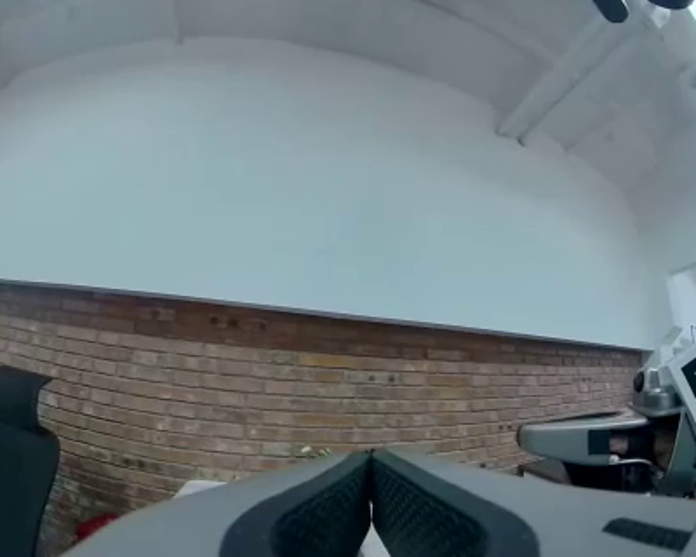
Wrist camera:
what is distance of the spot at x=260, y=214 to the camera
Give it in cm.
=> 100.3
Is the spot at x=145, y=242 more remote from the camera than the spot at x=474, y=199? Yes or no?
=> No.
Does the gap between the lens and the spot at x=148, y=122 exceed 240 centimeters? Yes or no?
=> No.
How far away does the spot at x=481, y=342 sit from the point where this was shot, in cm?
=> 117.0
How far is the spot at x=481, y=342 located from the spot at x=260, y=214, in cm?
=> 114.3
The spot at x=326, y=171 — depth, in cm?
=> 113.5
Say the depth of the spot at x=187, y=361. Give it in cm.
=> 90.1
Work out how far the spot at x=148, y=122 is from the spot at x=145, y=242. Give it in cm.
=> 69.2
